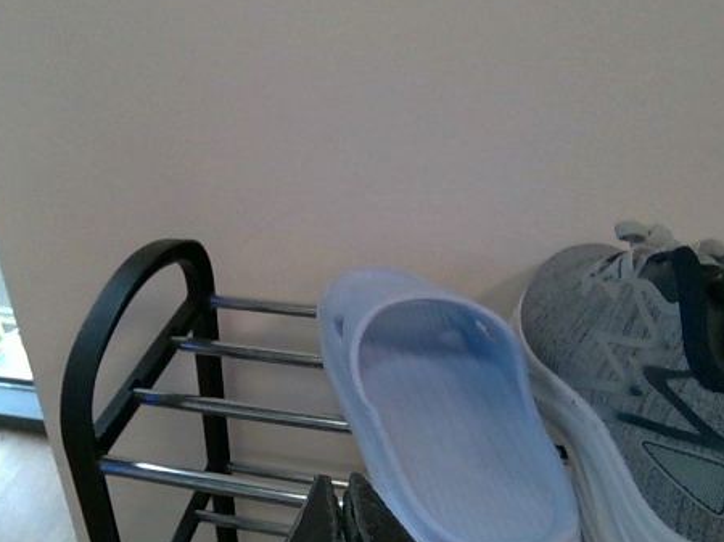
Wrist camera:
Q: Could you tell me how far to the left or right the black-and-chrome shoe rack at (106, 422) is from the fingers in inches?
A: Roughly 4.3 inches left.
Q: Which way is the pale blue slide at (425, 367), left or right of the gripper jaws?
A: Hmm, right.
Q: how much left or right till im lined up with the grey knit sneaker
[inches]
A: It comes to 5.2 inches right.
Q: Estimate the distance between the camera and the grey knit sneaker. [inches]
A: Maybe 9.2 inches.
Q: In the direction the gripper is pointing, how far off is the black-and-chrome shoe rack in inches?
A: Something like 8.4 inches.
Q: Let me know the depth of the pale blue slide. [inches]
A: 14.6 inches from the camera.
